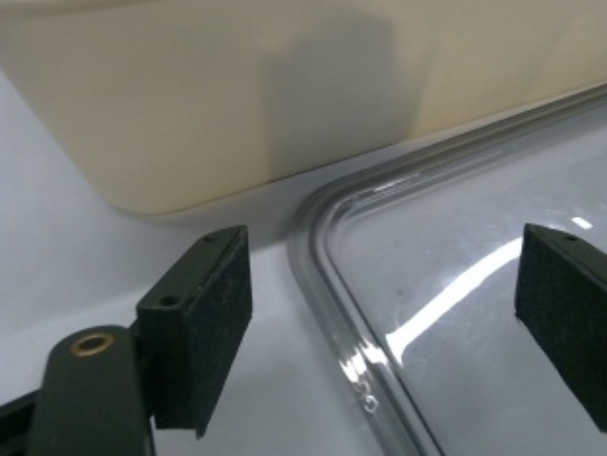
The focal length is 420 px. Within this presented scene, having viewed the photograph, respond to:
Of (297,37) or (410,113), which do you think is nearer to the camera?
(297,37)

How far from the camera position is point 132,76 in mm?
101

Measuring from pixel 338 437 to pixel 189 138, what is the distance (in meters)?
0.090

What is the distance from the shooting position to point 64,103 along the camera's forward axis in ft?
0.345

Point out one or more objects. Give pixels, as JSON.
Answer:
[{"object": "clear lid", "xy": [559, 191]}]

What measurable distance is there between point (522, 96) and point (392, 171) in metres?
0.068

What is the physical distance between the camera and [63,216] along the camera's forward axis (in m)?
0.149

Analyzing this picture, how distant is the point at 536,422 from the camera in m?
0.106

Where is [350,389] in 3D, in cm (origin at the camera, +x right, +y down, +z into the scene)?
(1.3, 4.4, 11.3)

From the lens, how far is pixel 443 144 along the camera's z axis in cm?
16.3

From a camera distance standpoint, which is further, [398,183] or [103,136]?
[398,183]

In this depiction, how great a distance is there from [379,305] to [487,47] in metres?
0.094

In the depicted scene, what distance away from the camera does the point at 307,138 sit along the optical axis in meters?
0.139

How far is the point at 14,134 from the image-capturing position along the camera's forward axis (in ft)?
0.566

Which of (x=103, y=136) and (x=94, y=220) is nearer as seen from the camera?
(x=103, y=136)

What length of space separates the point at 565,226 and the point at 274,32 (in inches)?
4.67

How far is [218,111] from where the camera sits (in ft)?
0.385

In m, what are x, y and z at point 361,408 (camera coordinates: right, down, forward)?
(0.015, 0.048, 0.110)
